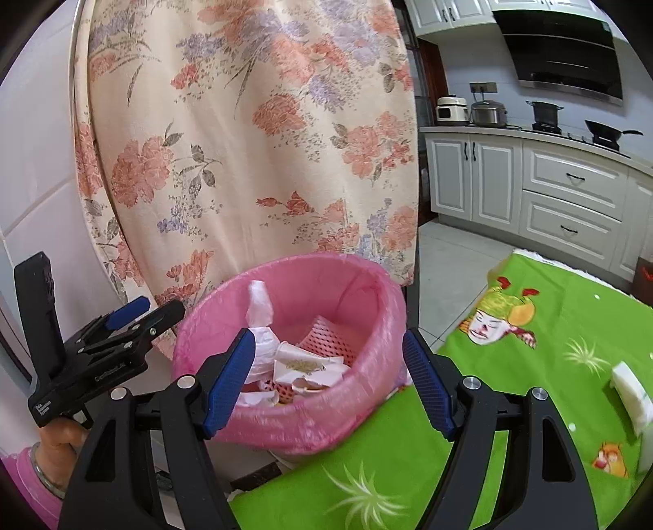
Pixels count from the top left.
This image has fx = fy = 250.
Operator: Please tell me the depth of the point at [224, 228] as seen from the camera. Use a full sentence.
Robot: The camera is separated from the point at [224, 228] by 15.2 inches.
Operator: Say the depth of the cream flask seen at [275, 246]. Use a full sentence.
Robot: I don't see the cream flask anywhere in the frame.
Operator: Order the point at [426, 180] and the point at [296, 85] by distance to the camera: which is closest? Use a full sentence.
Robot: Depth-wise, of the point at [426, 180] and the point at [296, 85], the nearer is the point at [296, 85].
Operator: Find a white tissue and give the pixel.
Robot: [260, 304]
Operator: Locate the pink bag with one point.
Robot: [314, 260]
